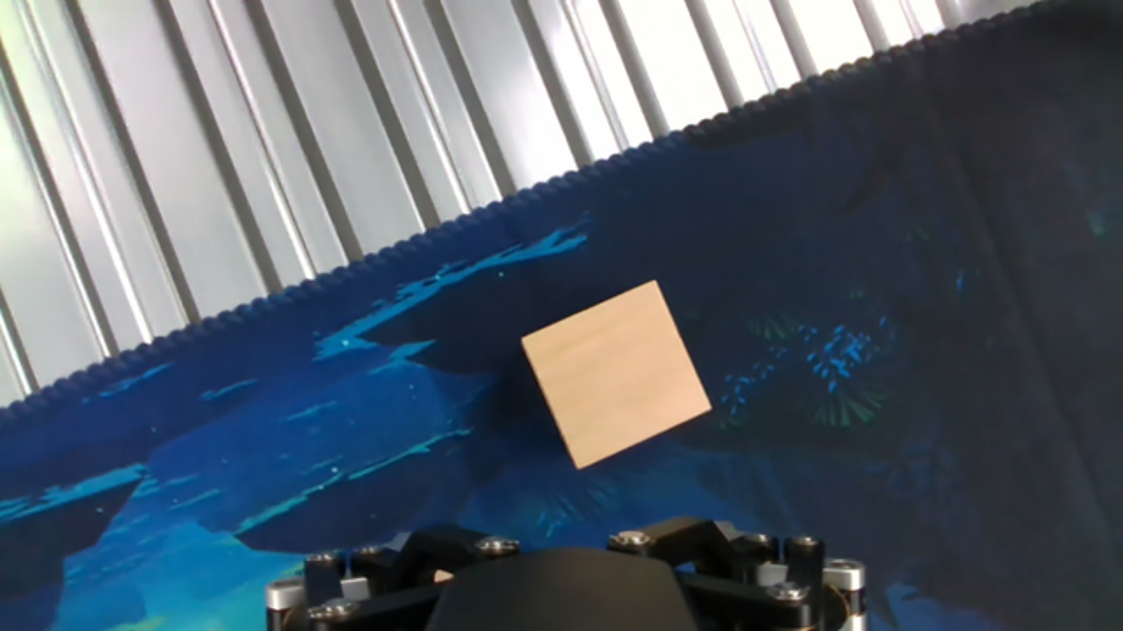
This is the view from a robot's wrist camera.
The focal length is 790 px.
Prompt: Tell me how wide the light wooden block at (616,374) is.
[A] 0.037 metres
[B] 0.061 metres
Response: B

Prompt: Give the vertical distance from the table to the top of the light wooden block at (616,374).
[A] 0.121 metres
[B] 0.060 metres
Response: B

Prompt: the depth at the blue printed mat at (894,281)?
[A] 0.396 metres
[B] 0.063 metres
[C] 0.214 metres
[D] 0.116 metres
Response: A

